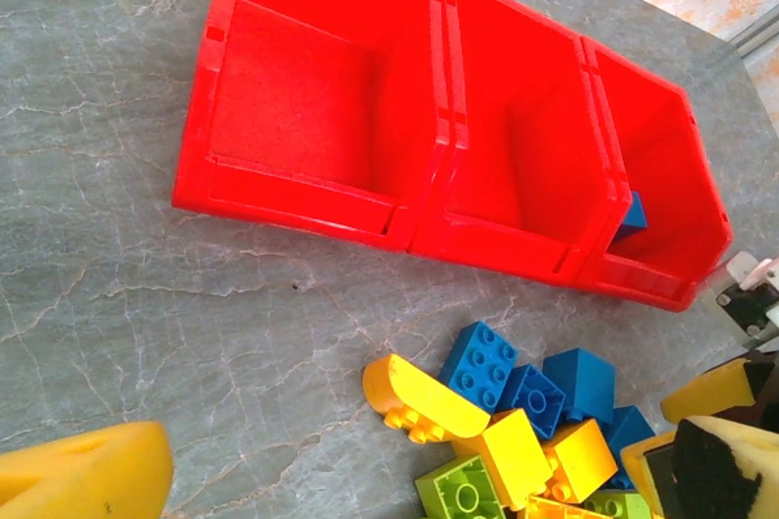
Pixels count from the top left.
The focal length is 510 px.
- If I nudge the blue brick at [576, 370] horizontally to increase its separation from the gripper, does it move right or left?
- right
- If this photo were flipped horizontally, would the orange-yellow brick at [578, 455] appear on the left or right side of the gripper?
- left
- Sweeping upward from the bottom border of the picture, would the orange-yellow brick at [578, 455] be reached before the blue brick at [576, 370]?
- yes
